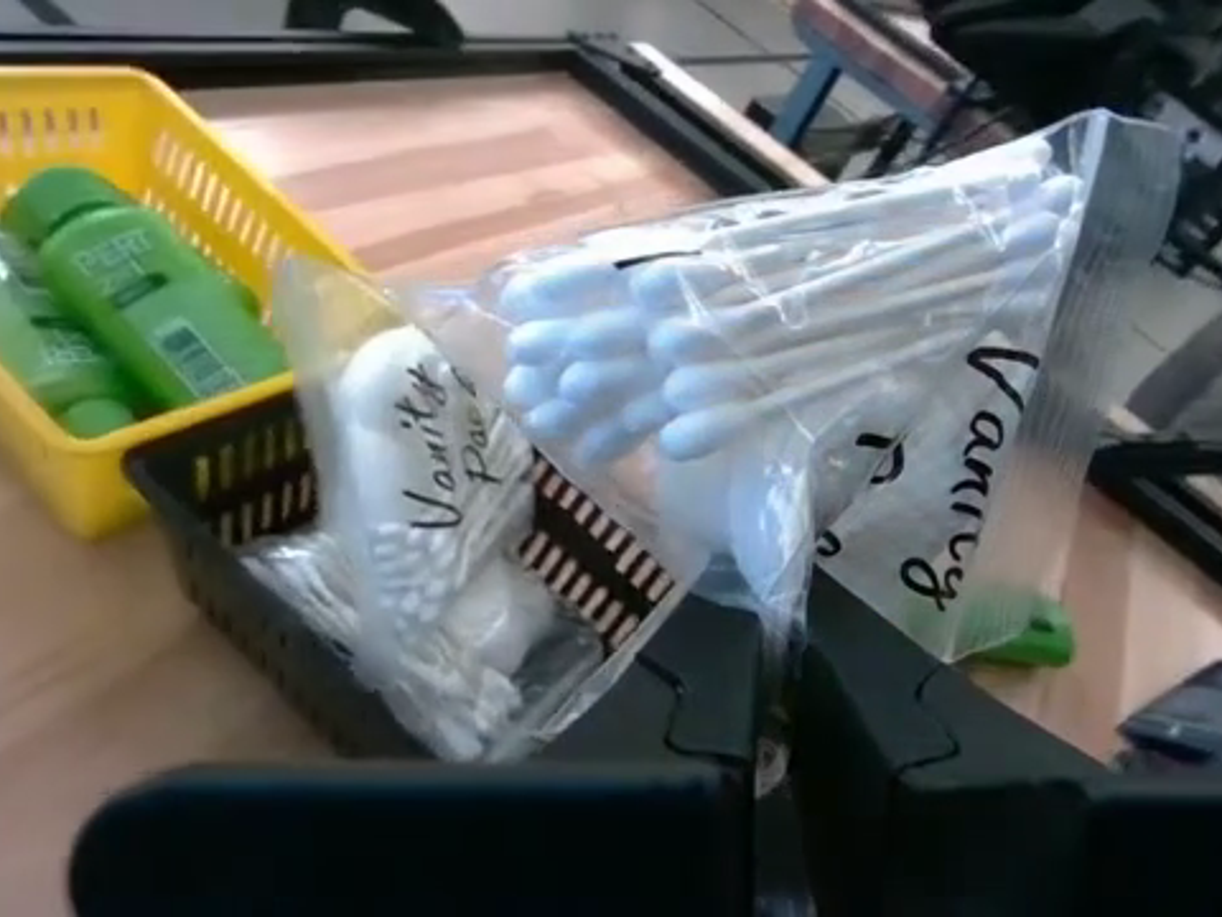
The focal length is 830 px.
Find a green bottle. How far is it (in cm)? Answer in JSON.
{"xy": [133, 281], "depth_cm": 23.9}
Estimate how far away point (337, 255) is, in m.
0.279
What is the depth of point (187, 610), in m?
0.230
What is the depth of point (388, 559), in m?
0.196
